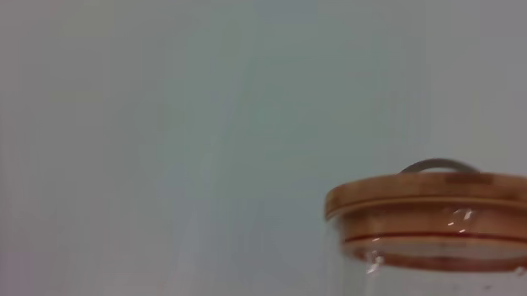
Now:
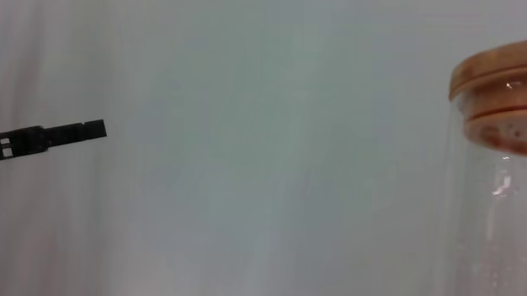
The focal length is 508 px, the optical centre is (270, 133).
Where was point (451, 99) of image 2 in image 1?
[327, 221]
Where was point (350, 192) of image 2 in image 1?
out of view
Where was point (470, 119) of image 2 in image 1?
[343, 241]
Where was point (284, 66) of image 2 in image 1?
[176, 182]
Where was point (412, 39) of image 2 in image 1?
[295, 155]
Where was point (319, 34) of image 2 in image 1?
[210, 151]
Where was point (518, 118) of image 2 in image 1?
[380, 243]
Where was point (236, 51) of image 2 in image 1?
[128, 168]
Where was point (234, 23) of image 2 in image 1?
[126, 140]
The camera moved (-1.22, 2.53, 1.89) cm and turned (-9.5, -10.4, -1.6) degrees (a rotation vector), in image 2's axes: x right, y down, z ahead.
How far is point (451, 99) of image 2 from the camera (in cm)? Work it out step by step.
Match in image 1: (327, 221)
Lens distortion: small
With the camera's turn undone = (327, 221) rotated by (9.5, 10.4, 1.6) degrees = (421, 140)
Disparity in y = 140 - 99 = 41 px
Pixels from centre = 140 - 133 = 7 px
Depth = (focal length * move down - pixels from centre * move ahead) / disparity = (508 * 2.53 - 7 * 1.89) / 41 = (1285.24 - 13.23) / 41 = 1272.01 / 41 = 31.0 cm
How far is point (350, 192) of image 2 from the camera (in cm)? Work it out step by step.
Match in image 1: out of view, so can't triangulate
Estimated depth ~ 42.5 cm
